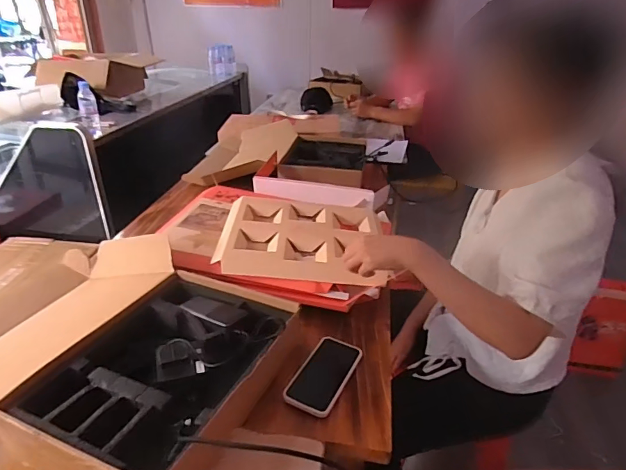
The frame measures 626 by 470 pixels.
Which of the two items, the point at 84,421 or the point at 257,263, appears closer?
the point at 84,421

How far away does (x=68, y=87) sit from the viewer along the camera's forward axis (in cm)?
189.1

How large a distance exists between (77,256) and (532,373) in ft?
3.264

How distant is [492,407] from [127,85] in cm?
229.8

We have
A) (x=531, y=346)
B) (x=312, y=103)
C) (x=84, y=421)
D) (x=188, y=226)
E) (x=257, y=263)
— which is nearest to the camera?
(x=84, y=421)

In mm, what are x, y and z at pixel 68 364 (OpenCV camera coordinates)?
(-348, 184, 626)

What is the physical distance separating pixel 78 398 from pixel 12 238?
1459 mm

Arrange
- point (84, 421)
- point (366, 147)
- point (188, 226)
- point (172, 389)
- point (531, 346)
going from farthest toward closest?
point (366, 147) > point (188, 226) > point (531, 346) > point (172, 389) > point (84, 421)

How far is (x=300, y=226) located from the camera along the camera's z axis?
1058 millimetres

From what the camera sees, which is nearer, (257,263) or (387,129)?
(257,263)

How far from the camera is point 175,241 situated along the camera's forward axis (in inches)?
37.44

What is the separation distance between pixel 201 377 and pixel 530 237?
574 millimetres

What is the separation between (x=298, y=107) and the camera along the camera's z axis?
8.971 feet

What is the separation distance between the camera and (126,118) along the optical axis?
1.994m

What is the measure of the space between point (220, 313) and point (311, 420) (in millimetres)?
230

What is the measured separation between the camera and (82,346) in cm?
64.9

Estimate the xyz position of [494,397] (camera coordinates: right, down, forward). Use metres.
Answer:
(0.424, 0.379, 1.026)

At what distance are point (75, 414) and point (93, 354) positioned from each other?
0.106 metres

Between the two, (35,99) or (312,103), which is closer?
(35,99)

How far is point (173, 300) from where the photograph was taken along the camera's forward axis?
2.745ft

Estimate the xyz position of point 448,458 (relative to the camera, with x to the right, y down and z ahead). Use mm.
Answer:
(406, 670, 1319)

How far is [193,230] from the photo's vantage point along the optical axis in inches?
39.59

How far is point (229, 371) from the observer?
647 millimetres
